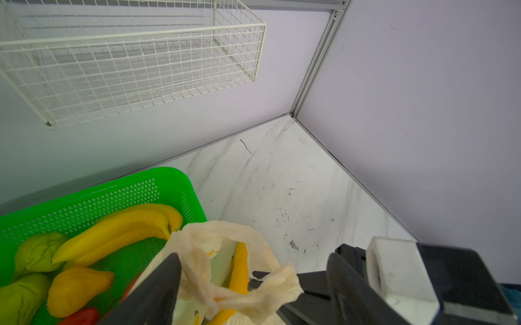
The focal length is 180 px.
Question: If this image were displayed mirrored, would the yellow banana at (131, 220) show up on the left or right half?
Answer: Right.

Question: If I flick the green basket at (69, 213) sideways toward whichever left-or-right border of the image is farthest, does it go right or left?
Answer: Right.

